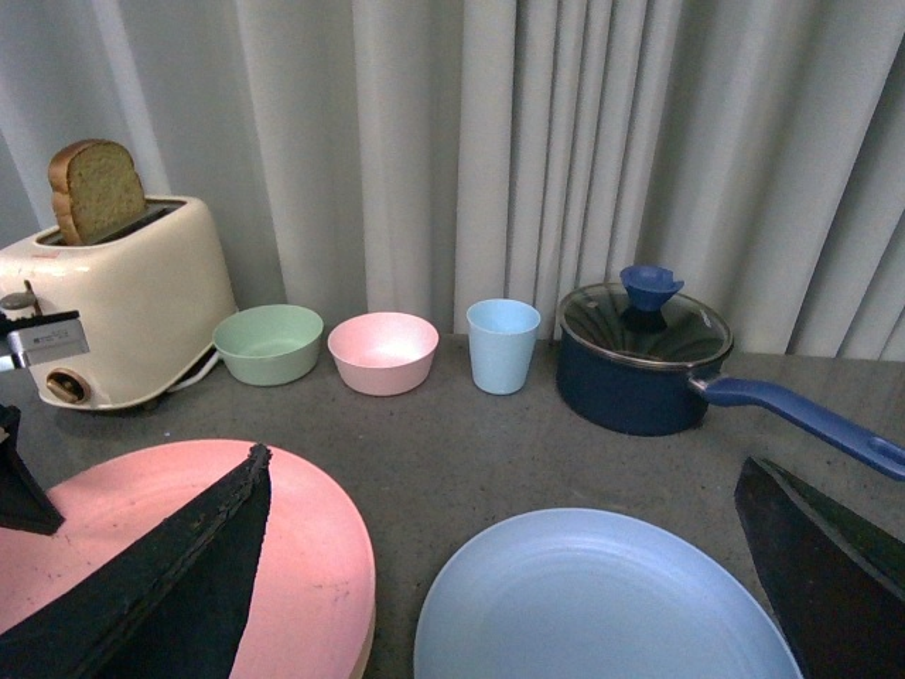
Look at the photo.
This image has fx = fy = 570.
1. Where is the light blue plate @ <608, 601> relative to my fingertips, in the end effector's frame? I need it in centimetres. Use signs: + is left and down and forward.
[-9.7, 26.9, 16.6]
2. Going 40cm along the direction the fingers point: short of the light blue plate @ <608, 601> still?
No.
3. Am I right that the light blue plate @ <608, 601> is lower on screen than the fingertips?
Yes.
